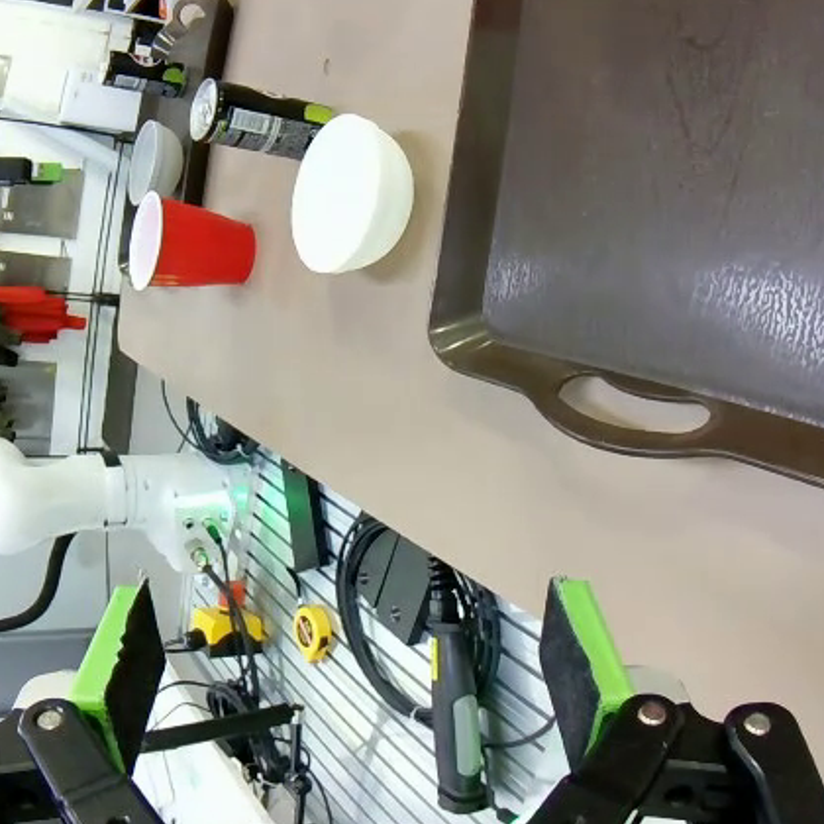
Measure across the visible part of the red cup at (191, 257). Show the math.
Physical size ≈ 7.7 cm
Edge pixels: (191, 206), (191, 285)
Size in the image = 285 - 206 = 79 px
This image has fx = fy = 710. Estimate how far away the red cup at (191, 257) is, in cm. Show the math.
Depth = focal length * physical size / size in the image = 710 * 7.7 / 79 = 69.2 cm
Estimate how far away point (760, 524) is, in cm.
26.5
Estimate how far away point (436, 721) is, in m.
0.586
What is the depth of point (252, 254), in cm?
70.8
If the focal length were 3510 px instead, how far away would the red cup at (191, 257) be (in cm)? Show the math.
Depth = focal length * physical size / size in the image = 3510 * 7.7 / 79 = 342.1 cm
